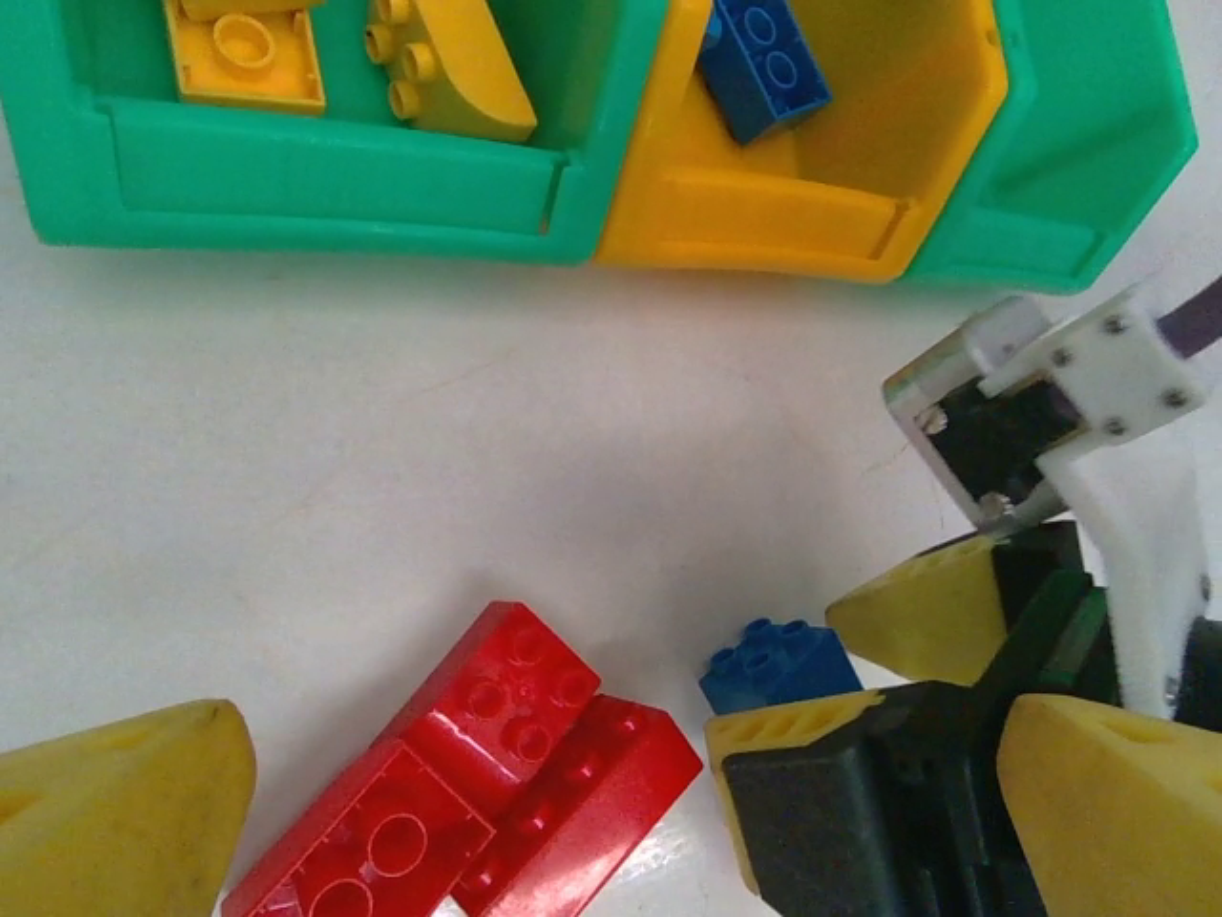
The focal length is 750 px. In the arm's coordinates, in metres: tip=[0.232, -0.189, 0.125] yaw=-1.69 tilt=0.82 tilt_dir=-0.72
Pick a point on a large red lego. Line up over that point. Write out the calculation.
Large red lego: pixel (625, 763)
Spot straight below the gripper: (395, 677)
Gap right in the image: about 0.048 m
Gap up in the image: about -0.020 m
Image right, in the arm's axes = (cos(yaw), sin(yaw)) = (cos(-1.69), sin(-1.69)) = (-0.119, -0.993)
Image up, in the arm's axes = (-sin(yaw), cos(yaw)) = (0.993, -0.119)
Move = gap right * image right + gap up * image up = 0.048 * (-0.119, -0.993) + (-0.020) * (0.993, -0.119) = (-0.026, -0.045) m
Target = tip + move = (0.232, -0.189) + (-0.026, -0.045) = (0.206, -0.234) m
Distance to move = sqrt((-0.026)^2 + (-0.045)^2) = 0.052 m
Lined up to begin with (within 0.02 m)? 0.052 >= 0.02, so no
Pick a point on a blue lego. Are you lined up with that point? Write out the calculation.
Blue lego: pixel (783, 663)
Spot straight below the gripper: (395, 677)
Gap right in the image: about 0.102 m
Gap up in the image: about 0.000 m
Image right, in the arm's axes = (cos(yaw), sin(yaw)) = (cos(-1.69), sin(-1.69)) = (-0.119, -0.993)
Image up, in the arm's axes = (-sin(yaw), cos(yaw)) = (0.993, -0.119)
Move = gap right * image right + gap up * image up = 0.102 * (-0.119, -0.993) + 0.000 * (0.993, -0.119) = (-0.012, -0.101) m
Target = tip + move = (0.232, -0.189) + (-0.012, -0.101) = (0.220, -0.290) m
Distance to move = sqrt((-0.012)^2 + (-0.101)^2) = 0.102 m
Lined up (within 0.02 m)? 0.102 >= 0.02, so no
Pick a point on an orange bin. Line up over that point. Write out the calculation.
Orange bin: pixel (837, 195)
Spot straight below the gripper: (395, 677)
Gap right in the image: about 0.112 m
Gap up in the image: about 0.136 m
Image right, in the arm's axes = (cos(yaw), sin(yaw)) = (cos(-1.69), sin(-1.69)) = (-0.119, -0.993)
Image up, in the arm's axes = (-sin(yaw), cos(yaw)) = (0.993, -0.119)
Move = gap right * image right + gap up * image up = 0.112 * (-0.119, -0.993) + 0.136 * (0.993, -0.119) = (0.122, -0.127) m
Target = tip + move = (0.232, -0.189) + (0.122, -0.127) = (0.354, -0.316) m
Distance to move = sqrt(0.122^2 + (-0.127)^2) = 0.176 m
Lined up to begin with (within 0.02 m)? 0.176 >= 0.02, so no
